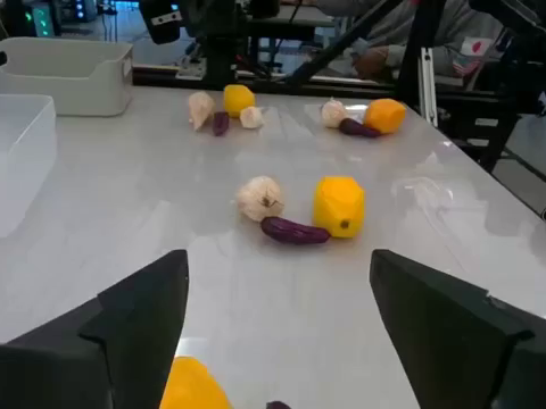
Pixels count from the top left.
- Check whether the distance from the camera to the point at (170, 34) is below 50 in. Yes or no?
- yes
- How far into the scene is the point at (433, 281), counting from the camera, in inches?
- 3.3 in
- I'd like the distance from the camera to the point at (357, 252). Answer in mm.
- 327 mm
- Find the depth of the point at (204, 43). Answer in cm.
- 65.6 cm
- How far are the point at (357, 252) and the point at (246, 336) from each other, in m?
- 0.133 m
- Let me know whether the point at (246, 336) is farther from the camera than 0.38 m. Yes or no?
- no
